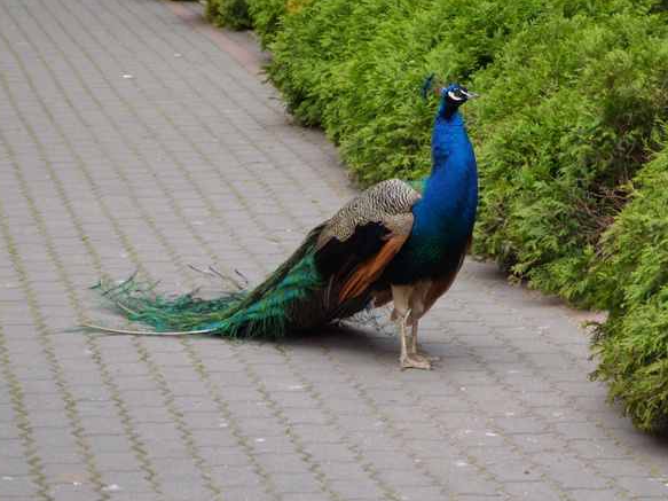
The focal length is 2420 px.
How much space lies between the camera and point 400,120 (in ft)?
52.5

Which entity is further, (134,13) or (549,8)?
(134,13)

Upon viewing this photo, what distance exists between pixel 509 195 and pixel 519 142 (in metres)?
0.33

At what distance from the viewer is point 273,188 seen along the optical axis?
57.6 ft

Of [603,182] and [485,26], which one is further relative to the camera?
[485,26]

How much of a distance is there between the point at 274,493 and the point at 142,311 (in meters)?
3.69

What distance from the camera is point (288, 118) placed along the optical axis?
21920 mm

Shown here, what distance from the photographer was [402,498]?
29.5 feet

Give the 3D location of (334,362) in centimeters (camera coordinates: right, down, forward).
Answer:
(0, 54, 1177)

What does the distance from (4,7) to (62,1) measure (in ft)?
4.12

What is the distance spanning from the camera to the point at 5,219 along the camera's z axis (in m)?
16.0

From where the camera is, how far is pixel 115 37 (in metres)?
29.2

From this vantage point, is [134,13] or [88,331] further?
[134,13]

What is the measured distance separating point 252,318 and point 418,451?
243 centimetres

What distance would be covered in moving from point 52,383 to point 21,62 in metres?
15.6

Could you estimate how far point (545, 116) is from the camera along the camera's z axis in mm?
13874

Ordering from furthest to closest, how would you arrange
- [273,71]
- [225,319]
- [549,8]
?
[273,71] > [549,8] > [225,319]

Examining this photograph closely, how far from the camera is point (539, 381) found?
11252 millimetres

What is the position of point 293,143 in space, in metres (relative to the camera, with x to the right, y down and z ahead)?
(-0.33, -0.89, 20.19)

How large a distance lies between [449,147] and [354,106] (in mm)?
6554

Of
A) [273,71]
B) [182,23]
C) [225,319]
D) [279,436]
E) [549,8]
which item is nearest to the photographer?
[279,436]

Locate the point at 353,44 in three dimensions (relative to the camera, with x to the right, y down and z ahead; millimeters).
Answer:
(152, -1616, 18957)

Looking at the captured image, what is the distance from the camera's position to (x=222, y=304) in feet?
41.0
